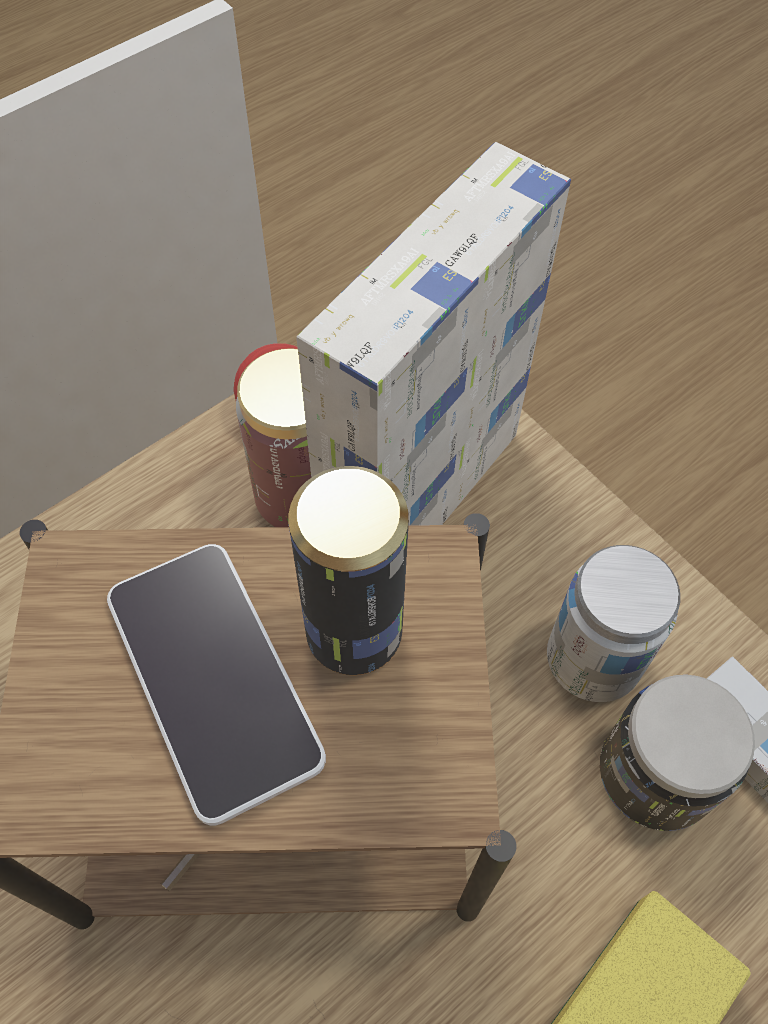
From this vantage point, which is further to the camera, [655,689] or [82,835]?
[655,689]

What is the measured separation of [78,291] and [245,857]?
2.042 feet

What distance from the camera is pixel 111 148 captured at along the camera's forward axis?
0.937m

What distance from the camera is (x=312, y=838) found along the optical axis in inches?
19.56

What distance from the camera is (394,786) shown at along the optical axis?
1.673 feet

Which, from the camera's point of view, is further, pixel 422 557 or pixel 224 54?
pixel 224 54

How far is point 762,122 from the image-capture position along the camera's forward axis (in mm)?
2185

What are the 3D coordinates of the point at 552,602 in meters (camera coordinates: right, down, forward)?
(0.134, 0.072, 0.792)

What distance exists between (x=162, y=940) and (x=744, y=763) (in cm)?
39.9

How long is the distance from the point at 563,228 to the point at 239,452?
136.4cm

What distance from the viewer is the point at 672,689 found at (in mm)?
654

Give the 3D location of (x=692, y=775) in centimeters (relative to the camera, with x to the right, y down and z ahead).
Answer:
(19.4, 16.5, 62.6)

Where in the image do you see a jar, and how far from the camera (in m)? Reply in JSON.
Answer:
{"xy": [613, 622], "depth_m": 0.648}

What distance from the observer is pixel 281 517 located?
0.797m

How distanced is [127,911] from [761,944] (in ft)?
1.396

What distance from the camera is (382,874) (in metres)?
0.682

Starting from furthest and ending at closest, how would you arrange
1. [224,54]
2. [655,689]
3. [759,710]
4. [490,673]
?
[224,54] > [490,673] > [759,710] > [655,689]

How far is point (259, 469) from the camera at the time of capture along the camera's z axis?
747 mm
